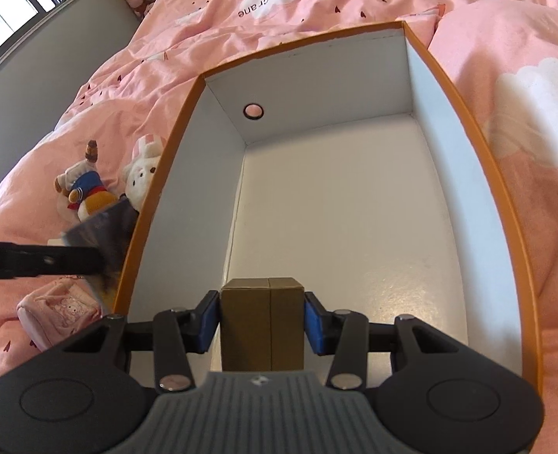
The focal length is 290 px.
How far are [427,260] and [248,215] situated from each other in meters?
0.18

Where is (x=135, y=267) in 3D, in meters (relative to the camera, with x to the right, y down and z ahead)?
(-0.091, 0.026, 0.170)

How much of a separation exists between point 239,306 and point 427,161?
22.6 centimetres

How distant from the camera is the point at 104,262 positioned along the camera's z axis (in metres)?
0.17

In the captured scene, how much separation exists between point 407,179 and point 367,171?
41 mm

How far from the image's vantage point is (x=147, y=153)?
288 mm

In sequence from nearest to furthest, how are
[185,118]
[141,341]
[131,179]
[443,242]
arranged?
[141,341], [443,242], [185,118], [131,179]

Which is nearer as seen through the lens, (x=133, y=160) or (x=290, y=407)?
(x=290, y=407)

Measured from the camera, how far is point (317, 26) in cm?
41.2

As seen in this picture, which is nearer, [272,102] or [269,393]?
[269,393]

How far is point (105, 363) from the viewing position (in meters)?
0.06

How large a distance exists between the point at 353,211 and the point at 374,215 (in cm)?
2.0

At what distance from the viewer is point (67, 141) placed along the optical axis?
0.34 metres

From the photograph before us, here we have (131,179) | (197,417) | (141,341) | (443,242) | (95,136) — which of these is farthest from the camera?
(95,136)

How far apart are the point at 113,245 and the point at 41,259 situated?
2.21 inches

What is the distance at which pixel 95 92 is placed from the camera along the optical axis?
1.725 ft

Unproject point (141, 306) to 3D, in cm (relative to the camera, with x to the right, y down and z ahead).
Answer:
(-8.8, 5.1, 16.9)

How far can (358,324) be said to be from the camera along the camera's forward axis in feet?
0.29

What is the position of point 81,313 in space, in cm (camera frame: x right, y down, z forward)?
(-19.6, 8.6, 23.5)

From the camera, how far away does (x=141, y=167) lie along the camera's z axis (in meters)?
0.28

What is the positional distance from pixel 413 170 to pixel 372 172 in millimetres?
40

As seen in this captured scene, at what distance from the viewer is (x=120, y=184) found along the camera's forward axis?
34.2cm

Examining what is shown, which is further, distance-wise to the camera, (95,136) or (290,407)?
(95,136)
